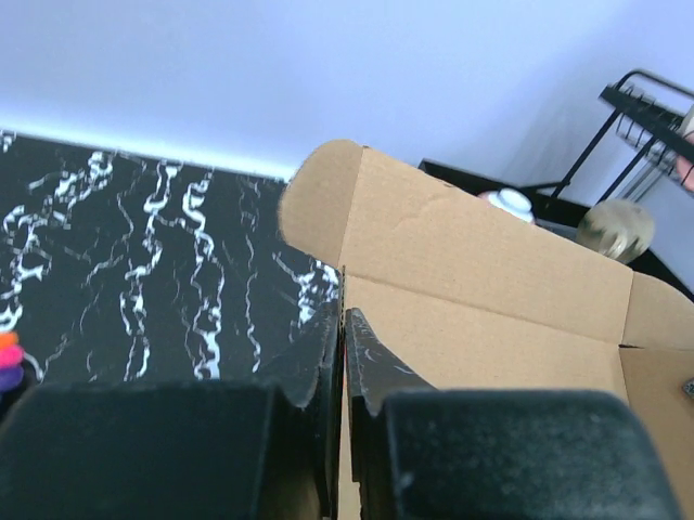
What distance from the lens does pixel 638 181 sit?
792mm

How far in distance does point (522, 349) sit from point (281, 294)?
0.811ft

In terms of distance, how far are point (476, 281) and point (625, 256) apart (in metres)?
0.53

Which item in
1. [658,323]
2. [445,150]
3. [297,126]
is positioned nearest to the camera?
[658,323]

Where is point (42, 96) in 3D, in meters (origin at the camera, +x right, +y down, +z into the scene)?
(-0.348, -0.190, 0.476)

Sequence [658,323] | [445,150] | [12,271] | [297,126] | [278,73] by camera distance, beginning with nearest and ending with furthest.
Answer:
1. [658,323]
2. [12,271]
3. [278,73]
4. [297,126]
5. [445,150]

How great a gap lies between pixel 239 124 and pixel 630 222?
1.926 feet

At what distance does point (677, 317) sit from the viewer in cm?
28.8

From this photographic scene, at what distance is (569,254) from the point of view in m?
0.28

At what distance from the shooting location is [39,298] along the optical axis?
33.7 centimetres

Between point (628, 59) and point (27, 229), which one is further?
point (628, 59)

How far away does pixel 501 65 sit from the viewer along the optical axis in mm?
564

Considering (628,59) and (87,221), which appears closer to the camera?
(87,221)

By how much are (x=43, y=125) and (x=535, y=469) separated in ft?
2.02

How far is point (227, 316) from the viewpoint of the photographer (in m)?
0.39

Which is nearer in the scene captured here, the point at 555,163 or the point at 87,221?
the point at 87,221

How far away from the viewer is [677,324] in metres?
0.29

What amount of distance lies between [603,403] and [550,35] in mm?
646

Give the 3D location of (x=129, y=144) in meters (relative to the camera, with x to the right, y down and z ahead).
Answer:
(-0.273, -0.149, 0.522)

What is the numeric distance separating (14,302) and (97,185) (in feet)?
0.56

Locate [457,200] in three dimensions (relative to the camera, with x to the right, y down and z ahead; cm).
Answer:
(5.7, -3.3, 22.2)

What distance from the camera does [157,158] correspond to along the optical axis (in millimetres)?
525

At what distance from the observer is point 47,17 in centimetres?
42.3
